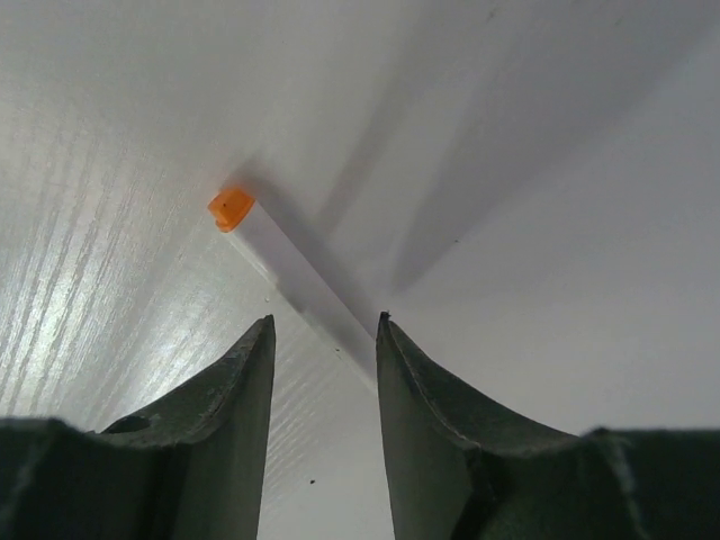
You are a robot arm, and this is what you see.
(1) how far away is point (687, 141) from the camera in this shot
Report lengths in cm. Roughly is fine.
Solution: about 13 cm
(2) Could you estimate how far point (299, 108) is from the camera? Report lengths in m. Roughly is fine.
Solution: about 0.12 m
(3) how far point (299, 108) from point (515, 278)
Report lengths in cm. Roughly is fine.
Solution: about 9 cm
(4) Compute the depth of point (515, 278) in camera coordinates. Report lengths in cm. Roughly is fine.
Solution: about 16 cm
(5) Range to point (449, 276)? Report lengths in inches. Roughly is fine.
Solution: about 6 in
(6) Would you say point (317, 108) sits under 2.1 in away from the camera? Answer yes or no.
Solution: no
